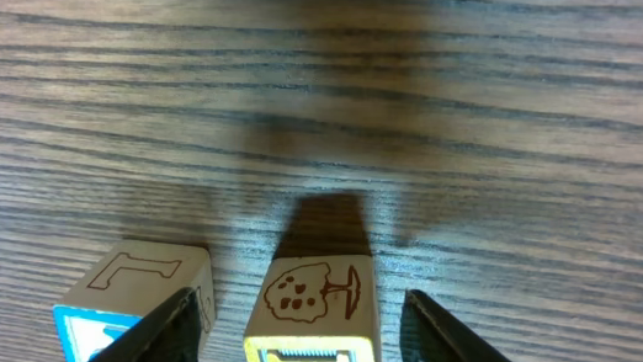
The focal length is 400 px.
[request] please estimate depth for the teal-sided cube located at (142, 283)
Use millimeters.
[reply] 103mm.
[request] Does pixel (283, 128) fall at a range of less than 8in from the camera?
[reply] yes
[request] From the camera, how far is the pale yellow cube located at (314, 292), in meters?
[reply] It's about 0.101m away.
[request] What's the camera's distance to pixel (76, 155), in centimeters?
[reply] The camera is 11.1cm from pixel (76, 155).
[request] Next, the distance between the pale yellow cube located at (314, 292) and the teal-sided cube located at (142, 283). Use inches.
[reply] My estimate is 1.8in.
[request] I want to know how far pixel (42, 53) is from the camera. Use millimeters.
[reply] It's roughly 99mm from the lens.
